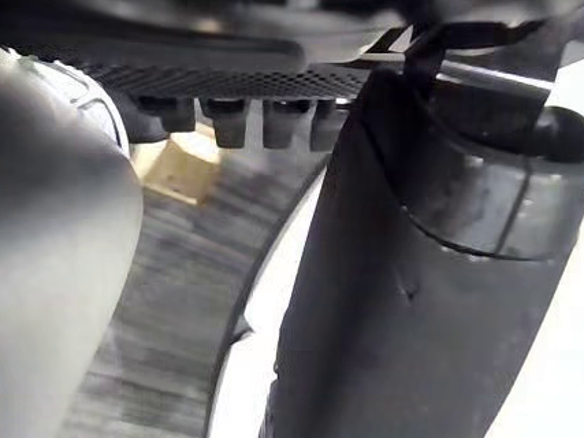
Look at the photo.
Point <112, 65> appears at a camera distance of 0.06 metres.
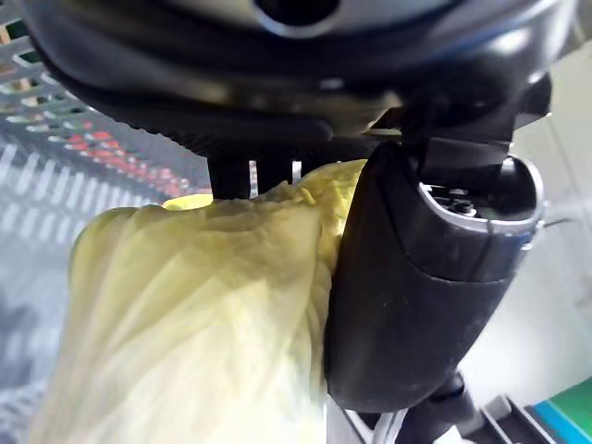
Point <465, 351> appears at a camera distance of 0.06 metres.
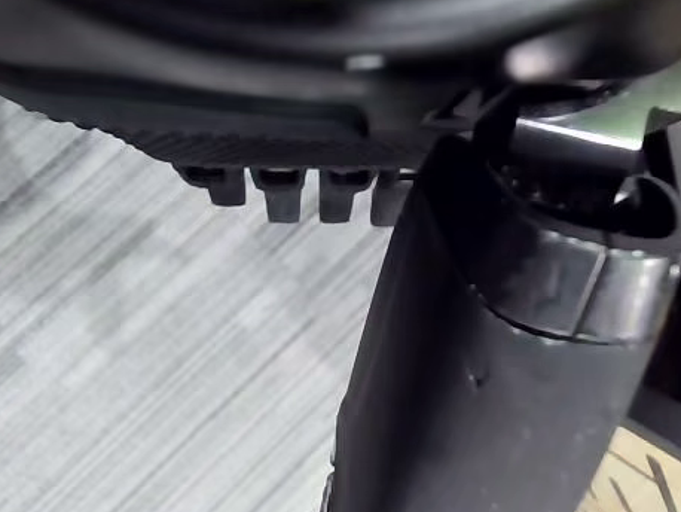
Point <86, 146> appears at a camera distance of 0.55 metres.
